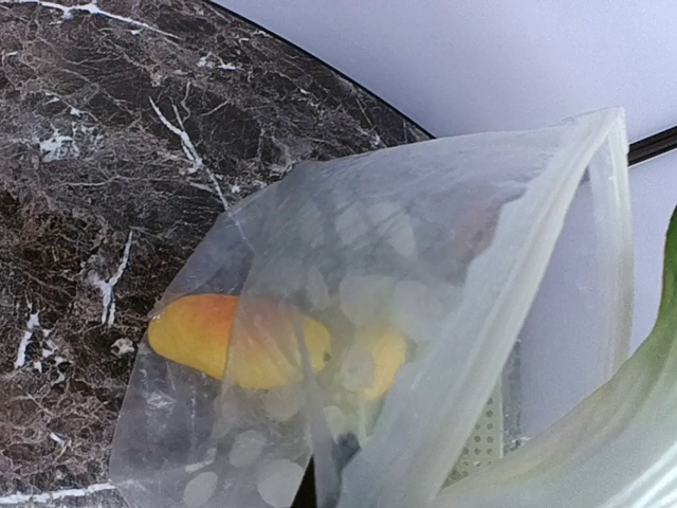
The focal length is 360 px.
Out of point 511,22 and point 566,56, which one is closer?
point 511,22

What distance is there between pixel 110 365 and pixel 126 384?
17 millimetres

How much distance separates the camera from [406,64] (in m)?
0.453

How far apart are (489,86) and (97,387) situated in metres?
0.588

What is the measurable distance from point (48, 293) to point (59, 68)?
190 mm

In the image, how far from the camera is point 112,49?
25.3 cm

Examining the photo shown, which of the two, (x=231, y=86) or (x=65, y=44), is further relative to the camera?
(x=231, y=86)

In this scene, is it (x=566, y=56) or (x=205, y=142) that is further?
(x=566, y=56)

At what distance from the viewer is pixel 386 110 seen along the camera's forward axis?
1.597ft

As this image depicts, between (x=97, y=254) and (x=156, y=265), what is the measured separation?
4.5cm

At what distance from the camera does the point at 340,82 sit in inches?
17.26

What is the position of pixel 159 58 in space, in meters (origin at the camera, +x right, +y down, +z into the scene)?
(-0.161, -0.186, 0.283)

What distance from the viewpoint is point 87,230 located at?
21.8 centimetres

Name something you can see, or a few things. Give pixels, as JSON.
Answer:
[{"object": "bag", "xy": [423, 265]}]

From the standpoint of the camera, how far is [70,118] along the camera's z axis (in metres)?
0.222

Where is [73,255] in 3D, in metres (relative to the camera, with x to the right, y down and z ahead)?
(-0.177, 0.000, 0.209)

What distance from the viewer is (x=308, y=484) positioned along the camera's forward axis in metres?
0.066

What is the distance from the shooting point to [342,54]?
44.7 cm
